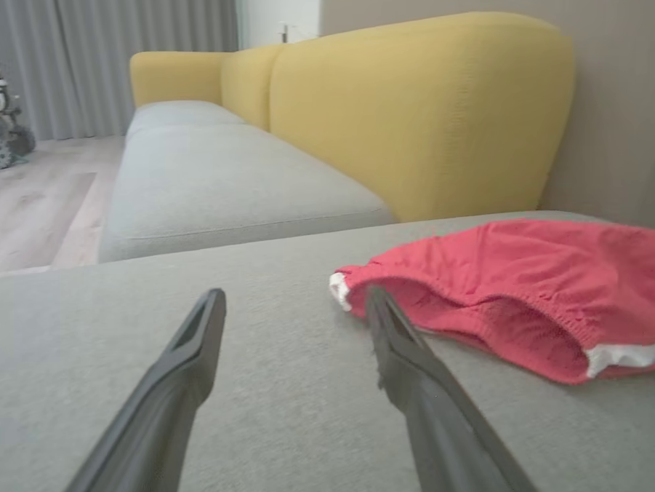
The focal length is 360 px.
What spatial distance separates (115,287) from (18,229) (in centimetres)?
139.7

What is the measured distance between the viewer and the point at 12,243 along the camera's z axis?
1190mm

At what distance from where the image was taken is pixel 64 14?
2.685 meters

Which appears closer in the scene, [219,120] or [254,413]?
[254,413]

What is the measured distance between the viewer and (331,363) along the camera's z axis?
25.7 cm

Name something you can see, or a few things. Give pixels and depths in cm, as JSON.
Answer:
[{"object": "yellow sofa", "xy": [409, 113], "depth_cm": 73.5}, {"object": "garment", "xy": [555, 282], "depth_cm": 26.6}]

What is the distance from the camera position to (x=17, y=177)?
74.51 inches

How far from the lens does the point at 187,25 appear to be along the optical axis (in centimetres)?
309.4

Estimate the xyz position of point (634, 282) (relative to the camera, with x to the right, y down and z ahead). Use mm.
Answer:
(229, 28, 278)

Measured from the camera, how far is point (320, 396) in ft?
0.761

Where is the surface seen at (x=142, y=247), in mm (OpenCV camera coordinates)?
(-294, 2, 542)

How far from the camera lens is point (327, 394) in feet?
0.767

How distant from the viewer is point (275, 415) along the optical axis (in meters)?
0.215

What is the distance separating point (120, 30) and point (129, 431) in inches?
149.47

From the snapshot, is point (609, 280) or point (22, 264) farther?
point (22, 264)

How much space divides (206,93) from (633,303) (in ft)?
9.176

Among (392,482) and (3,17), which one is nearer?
(392,482)

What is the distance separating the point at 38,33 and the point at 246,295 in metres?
3.676
